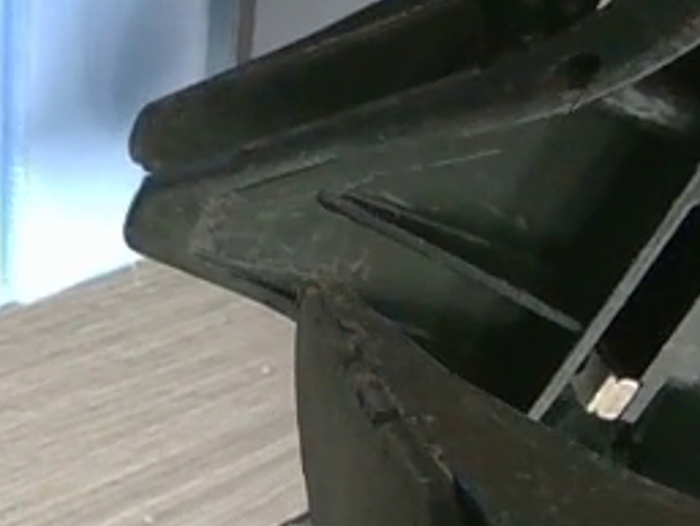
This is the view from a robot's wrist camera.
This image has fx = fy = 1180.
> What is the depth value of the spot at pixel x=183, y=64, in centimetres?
25.8 cm
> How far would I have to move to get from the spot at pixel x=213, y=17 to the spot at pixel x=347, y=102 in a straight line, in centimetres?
4.8 cm
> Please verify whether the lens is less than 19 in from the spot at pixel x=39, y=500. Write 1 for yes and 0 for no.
1
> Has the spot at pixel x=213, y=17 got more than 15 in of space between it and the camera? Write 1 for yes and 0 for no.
0
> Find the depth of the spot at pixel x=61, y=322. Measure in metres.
0.268 m
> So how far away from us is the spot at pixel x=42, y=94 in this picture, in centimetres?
21.9 cm
